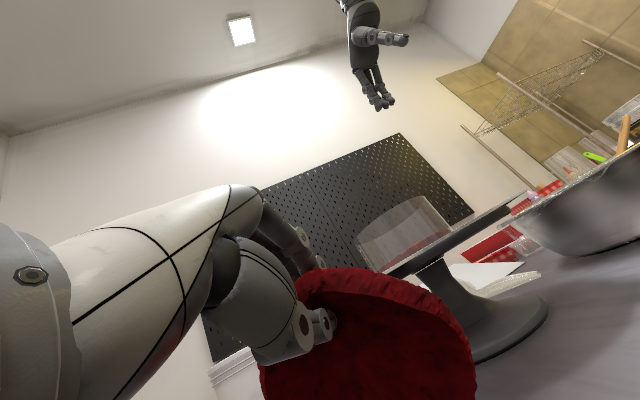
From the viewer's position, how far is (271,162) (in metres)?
1.210

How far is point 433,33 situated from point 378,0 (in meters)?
0.544

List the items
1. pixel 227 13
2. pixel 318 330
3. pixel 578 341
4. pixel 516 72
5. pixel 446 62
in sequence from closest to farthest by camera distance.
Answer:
pixel 318 330
pixel 578 341
pixel 227 13
pixel 516 72
pixel 446 62

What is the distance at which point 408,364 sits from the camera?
0.518 feet

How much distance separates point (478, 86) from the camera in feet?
5.023

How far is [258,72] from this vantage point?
158.1cm

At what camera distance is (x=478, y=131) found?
1341 mm

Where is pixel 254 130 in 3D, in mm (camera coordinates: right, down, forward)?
(-367, -389, 1319)

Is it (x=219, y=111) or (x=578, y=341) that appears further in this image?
(x=219, y=111)

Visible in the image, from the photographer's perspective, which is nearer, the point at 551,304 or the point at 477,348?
the point at 477,348

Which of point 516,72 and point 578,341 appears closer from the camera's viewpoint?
point 578,341

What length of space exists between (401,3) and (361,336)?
2.283 m

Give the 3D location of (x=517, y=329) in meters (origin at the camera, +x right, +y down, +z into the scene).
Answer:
(0.227, 0.149, 0.270)

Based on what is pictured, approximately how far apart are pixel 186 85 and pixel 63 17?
53.8 cm

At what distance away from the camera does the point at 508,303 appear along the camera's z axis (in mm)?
328

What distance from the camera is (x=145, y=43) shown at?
122.8 cm

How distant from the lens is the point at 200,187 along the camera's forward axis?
1130 millimetres

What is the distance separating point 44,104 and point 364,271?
189.7 cm

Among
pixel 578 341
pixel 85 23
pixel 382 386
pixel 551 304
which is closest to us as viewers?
pixel 382 386

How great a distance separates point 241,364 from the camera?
1.973 ft

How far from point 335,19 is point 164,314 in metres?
1.997

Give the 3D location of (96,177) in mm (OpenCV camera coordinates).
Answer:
(-1091, -110, 1149)

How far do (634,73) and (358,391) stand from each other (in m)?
1.863
